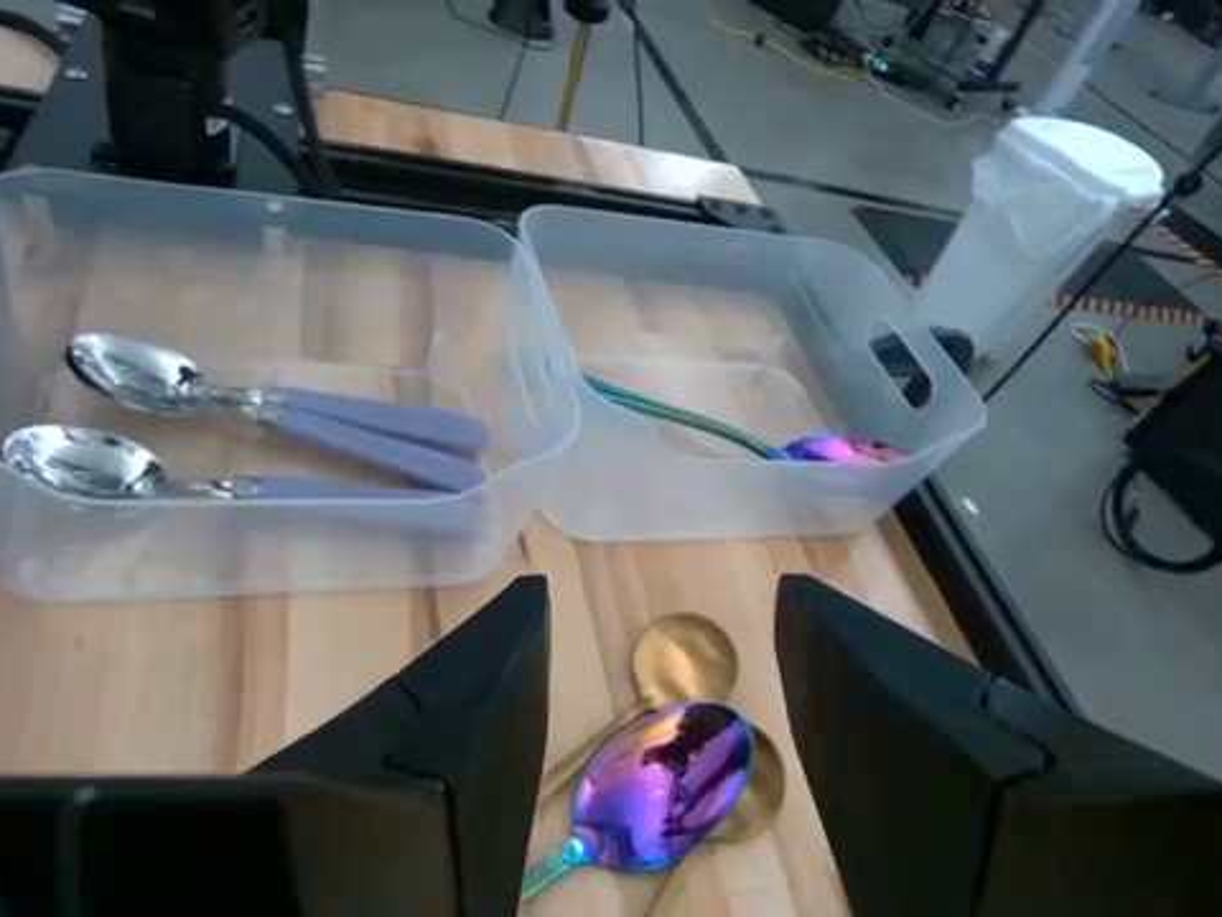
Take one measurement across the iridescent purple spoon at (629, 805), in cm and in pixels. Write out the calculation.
Actual size ≈ 4.1 cm
Opposite edges: (588, 764), (681, 857)
Apparent size = √((681 - 588)² + (857 - 764)²) = 132 px
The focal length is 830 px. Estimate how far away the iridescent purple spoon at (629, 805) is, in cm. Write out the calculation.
Distance from the camera = focal length × actual size / apparent size = 830 × 4.1 / 132 = 25.8 cm
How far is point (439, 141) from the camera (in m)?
0.556
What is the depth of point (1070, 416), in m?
2.230
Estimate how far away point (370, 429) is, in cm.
34.6
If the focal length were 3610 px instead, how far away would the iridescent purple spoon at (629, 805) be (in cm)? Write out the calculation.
Distance from the camera = focal length × actual size / apparent size = 3610 × 4.1 / 132 = 112.1 cm
